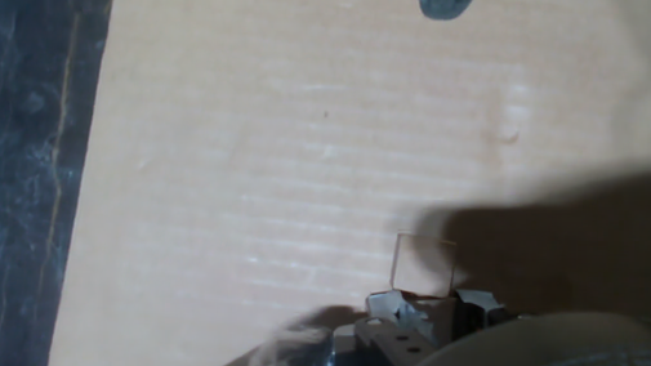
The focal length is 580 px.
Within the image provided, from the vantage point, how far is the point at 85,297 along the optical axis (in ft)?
0.749

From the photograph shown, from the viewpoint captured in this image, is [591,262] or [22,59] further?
[22,59]

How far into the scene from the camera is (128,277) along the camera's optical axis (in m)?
0.228

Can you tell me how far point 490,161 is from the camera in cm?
22.7

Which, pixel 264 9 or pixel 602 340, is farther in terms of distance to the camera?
pixel 264 9

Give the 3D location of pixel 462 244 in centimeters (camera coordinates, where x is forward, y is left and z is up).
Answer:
(22.4, -5.2, -2.3)

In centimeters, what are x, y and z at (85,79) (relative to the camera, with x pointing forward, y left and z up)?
(24.1, 9.9, 4.3)

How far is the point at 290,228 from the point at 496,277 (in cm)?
8.1

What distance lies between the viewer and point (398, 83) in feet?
0.762

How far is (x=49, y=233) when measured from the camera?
0.235 metres

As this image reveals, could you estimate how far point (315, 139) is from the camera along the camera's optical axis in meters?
0.231

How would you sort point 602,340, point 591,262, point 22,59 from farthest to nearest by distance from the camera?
point 22,59, point 591,262, point 602,340

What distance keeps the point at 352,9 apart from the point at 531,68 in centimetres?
7.5

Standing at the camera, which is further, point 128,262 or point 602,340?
point 128,262

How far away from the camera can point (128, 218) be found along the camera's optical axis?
0.231 metres

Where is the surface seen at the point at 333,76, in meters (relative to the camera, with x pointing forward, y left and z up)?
(0.234, -0.003, 0.043)

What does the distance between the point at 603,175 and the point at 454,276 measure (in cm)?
6.9

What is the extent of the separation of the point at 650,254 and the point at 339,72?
13.7cm

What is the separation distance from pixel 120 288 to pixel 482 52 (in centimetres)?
17.0

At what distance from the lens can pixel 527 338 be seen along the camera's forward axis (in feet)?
0.312

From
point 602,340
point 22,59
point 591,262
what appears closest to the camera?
point 602,340

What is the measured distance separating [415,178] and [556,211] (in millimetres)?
55

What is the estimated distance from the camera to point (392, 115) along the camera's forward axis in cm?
23.1
